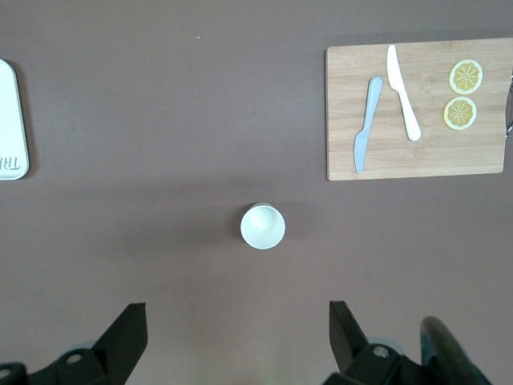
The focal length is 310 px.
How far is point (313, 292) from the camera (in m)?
0.640
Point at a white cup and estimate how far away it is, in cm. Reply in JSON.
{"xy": [262, 224], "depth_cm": 59.4}
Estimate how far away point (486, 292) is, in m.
0.639
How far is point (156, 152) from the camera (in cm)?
59.2
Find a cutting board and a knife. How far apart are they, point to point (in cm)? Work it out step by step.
Cutting board: at (446, 151), depth ~ 58.2 cm
Knife: at (396, 82), depth ~ 56.3 cm
Gap in the image plane ~ 16.2 cm
Depth gap = 58.2 - 56.3 = 1.9 cm
Distance = sqrt(gap in the image plane**2 + depth gap**2) = sqrt(16.2**2 + 1.9**2) = 16.3 cm
